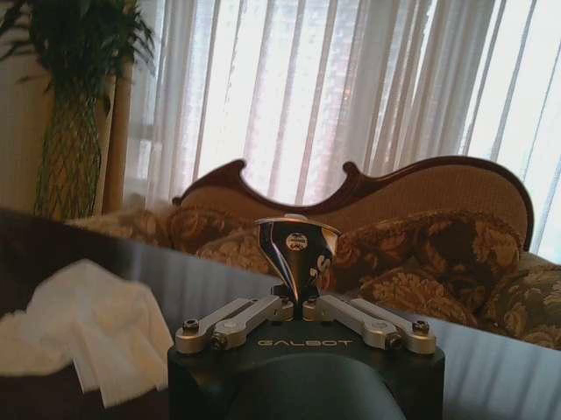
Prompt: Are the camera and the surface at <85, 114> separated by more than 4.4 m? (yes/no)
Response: No

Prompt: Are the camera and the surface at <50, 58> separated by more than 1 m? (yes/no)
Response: Yes

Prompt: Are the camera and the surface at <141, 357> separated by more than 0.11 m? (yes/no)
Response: Yes

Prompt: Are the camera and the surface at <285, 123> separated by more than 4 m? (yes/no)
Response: No

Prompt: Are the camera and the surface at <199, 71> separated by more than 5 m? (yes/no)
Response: No

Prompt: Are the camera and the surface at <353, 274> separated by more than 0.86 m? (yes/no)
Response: Yes

